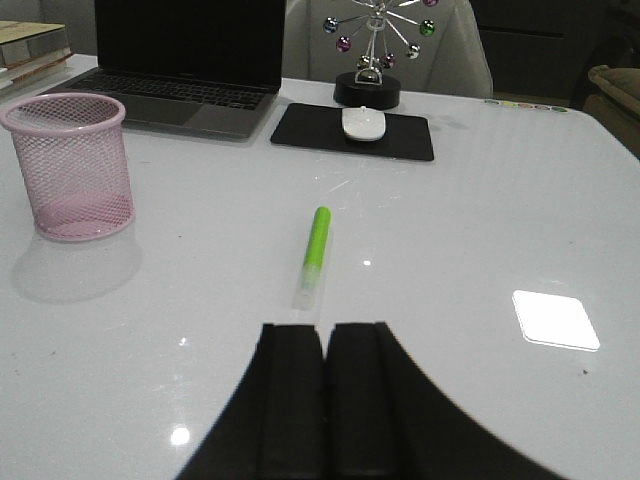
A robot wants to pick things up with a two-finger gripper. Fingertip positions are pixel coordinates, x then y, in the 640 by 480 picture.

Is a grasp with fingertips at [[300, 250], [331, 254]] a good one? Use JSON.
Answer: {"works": true}

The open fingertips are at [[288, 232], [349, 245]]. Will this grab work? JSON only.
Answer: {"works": true}

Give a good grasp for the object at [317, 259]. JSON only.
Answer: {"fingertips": [[297, 239], [338, 244]]}

